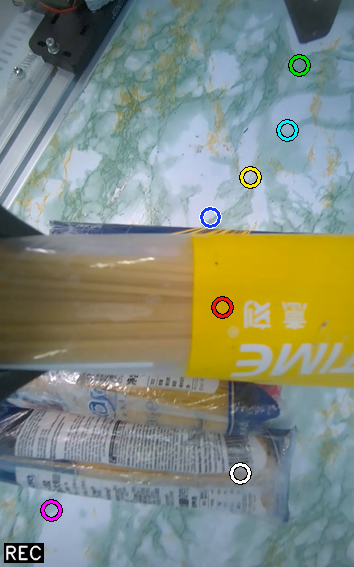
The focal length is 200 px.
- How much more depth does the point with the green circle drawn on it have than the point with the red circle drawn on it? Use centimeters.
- 16.2 cm
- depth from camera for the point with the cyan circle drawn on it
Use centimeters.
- 21.8 cm
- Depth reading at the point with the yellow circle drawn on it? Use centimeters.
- 21.8 cm
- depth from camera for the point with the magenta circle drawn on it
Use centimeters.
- 20.8 cm
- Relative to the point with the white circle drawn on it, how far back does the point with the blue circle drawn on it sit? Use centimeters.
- 5.2 cm
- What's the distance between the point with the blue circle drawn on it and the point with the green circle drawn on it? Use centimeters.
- 19.7 cm
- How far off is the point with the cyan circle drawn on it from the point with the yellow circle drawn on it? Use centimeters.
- 6.5 cm
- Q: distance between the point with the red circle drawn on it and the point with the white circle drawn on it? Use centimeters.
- 18.1 cm
